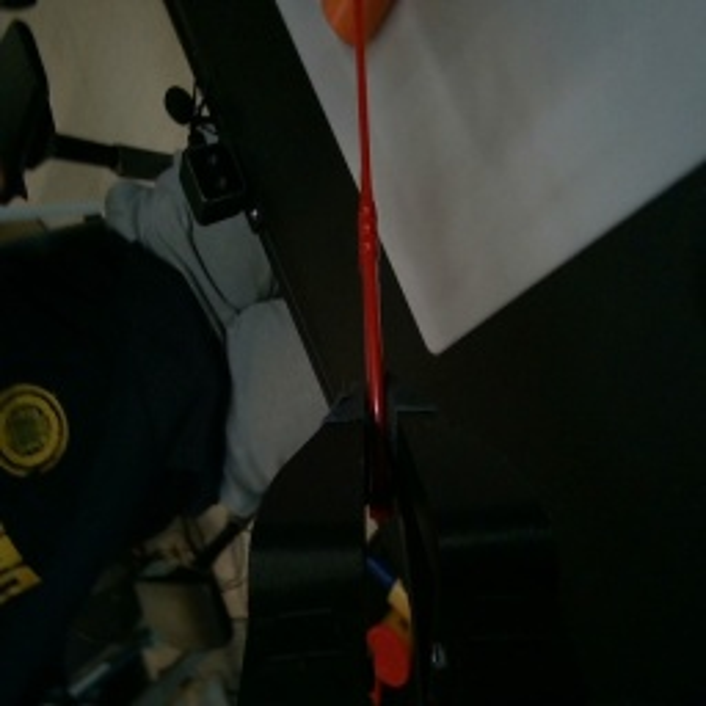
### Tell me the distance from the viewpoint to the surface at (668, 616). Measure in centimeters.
Roughly 23.5 centimeters

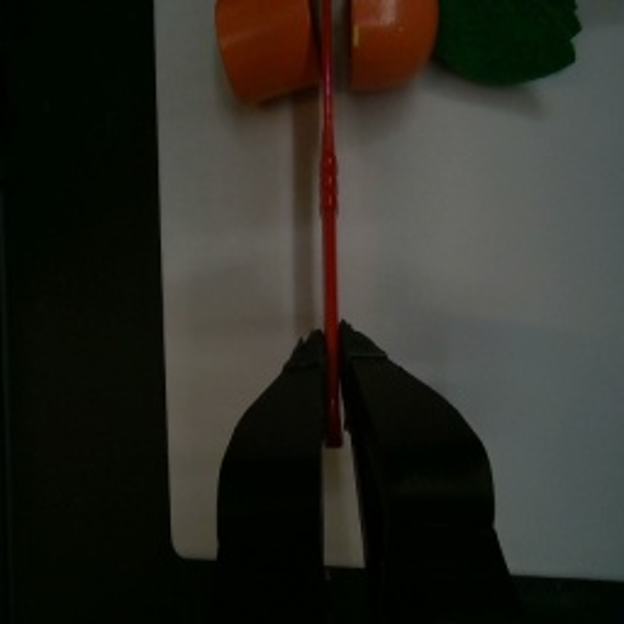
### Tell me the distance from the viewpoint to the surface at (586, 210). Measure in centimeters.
Roughly 15.7 centimeters

